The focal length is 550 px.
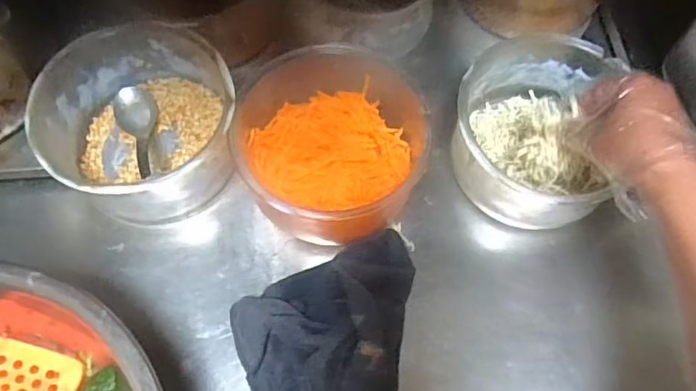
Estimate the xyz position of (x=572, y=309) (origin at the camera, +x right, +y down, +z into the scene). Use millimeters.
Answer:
(213, 109, 520)

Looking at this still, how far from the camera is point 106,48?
1.758ft

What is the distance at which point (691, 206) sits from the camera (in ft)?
1.18

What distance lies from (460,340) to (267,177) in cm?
23.5

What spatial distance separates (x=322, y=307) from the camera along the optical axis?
50.1cm

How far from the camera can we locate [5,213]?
0.56 meters

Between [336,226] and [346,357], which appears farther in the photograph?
[336,226]

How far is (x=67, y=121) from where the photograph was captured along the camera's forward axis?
52.6 cm

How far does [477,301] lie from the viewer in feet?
1.71

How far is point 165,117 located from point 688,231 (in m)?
0.48

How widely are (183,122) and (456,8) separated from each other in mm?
333

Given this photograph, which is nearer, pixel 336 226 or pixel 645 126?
pixel 645 126

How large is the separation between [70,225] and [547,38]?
1.649 ft

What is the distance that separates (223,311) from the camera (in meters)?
0.51

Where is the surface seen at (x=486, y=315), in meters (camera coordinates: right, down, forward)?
(0.130, 0.113, 0.514)

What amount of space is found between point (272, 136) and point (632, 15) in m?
0.44

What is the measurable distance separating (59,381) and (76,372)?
1.4cm

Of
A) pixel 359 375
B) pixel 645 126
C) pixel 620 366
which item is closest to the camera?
pixel 645 126

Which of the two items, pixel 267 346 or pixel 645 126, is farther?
pixel 267 346

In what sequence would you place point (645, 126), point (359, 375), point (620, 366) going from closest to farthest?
point (645, 126) < point (359, 375) < point (620, 366)

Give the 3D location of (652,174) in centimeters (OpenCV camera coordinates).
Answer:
(21.0, -1.4, 38.2)

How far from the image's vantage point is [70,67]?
517 mm

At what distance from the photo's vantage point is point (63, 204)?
0.55 meters
